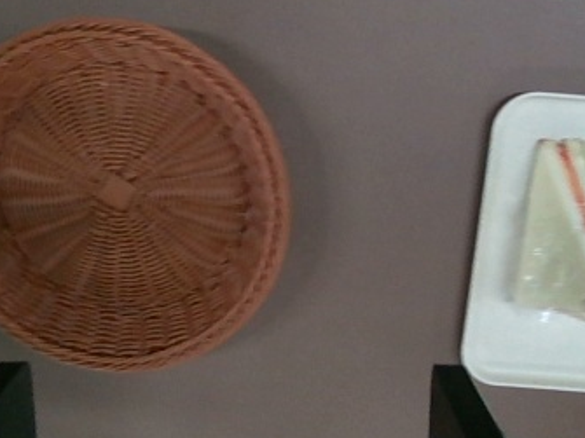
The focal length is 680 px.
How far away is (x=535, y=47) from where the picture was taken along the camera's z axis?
0.535 m

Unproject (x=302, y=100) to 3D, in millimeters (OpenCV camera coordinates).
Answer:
(8, -99, 557)

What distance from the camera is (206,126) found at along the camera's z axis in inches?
21.77

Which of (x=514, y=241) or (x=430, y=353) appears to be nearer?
(x=514, y=241)

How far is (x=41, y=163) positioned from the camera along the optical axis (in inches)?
22.53

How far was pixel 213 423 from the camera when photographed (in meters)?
0.659

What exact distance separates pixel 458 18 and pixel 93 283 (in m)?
0.384

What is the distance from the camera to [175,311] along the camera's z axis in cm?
59.3

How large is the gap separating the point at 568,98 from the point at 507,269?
15.4 cm

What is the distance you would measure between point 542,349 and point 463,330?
7.3 cm

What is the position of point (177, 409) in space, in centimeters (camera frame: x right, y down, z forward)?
(-10.9, 17.8, 65.6)

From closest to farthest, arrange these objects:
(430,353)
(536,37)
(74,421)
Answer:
(536,37) → (430,353) → (74,421)

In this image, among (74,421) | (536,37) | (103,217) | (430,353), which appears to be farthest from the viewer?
(74,421)

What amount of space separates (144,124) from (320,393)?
29.5 cm

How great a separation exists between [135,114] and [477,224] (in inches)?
11.96

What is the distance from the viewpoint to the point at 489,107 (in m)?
0.553

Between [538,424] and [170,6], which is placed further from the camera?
[538,424]

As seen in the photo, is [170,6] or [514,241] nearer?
[170,6]

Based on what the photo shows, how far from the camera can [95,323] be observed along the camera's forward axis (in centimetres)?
59.7

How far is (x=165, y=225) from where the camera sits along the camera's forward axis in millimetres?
582

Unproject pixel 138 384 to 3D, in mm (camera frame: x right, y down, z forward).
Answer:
(-144, 154, 649)

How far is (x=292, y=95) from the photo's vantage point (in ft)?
1.824

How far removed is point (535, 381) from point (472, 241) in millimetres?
144
